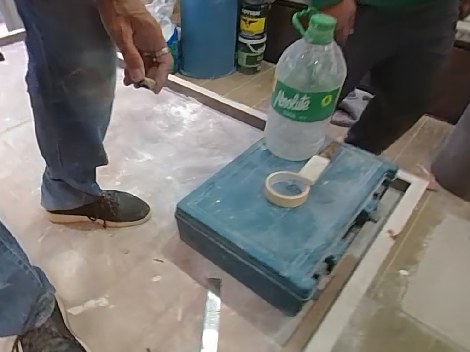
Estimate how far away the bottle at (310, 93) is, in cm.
76.2
